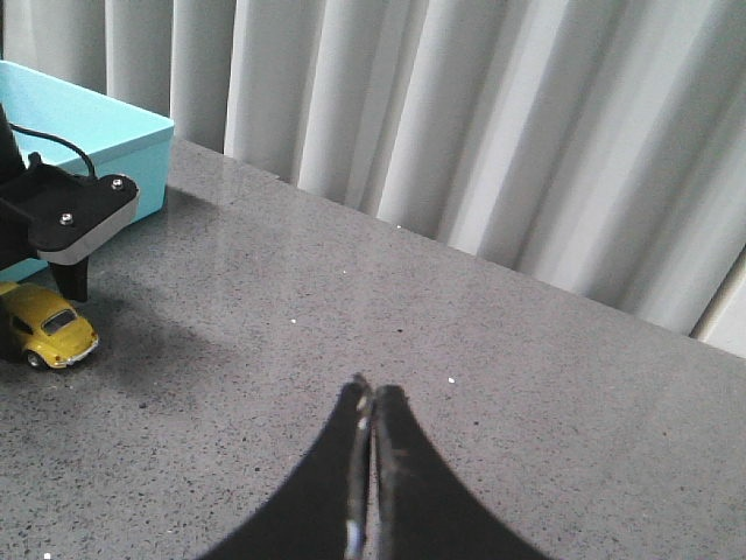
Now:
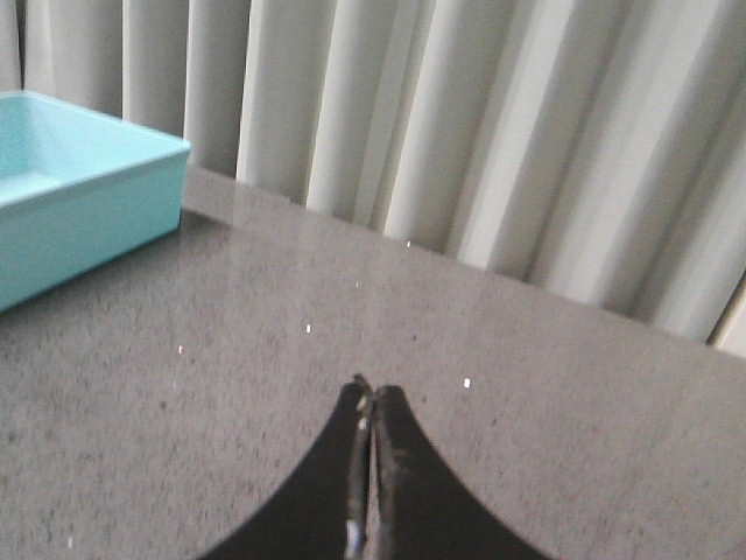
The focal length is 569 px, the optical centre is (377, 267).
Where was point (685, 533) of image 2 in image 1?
[659, 540]
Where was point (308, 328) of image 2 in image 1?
[293, 320]
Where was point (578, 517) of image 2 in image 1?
[554, 524]
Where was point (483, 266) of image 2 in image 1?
[473, 253]
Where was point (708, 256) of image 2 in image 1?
[699, 250]
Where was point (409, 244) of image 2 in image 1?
[399, 228]
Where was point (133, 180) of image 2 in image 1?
[113, 164]
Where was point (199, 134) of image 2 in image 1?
[186, 110]
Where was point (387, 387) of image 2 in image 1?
on the gripper
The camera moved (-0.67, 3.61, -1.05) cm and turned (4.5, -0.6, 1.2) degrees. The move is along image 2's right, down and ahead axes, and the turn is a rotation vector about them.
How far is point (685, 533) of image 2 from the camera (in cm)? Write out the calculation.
Same point in image 1: (659, 540)
Lens distortion: small
Corrected for the turn = (659, 540) rotated by (-4.5, 0.6, -1.2) degrees = (685, 593)
Disparity in y = 593 - 533 = 60 px
Pixels from centre = 593 - 267 = 326 px
Depth = (focal length * move down - pixels from centre * move ahead) / disparity = (569 * 3.61 - 326 * (-1.05)) / 60 = (2054.09 - (-342.3)) / 60 = 2396.39 / 60 = 39.9 cm
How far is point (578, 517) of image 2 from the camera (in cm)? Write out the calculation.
Same point in image 1: (554, 524)
Lens distortion: small
Corrected for the turn = (554, 524) rotated by (-4.5, 0.6, -1.2) degrees = (574, 577)
Disparity in y = 577 - 517 = 60 px
Pixels from centre = 577 - 267 = 310 px
Depth = (focal length * move down - pixels from centre * move ahead) / disparity = (569 * 3.61 - 310 * (-1.05)) / 60 = (2054.09 - (-325.5)) / 60 = 2379.59 / 60 = 39.7 cm
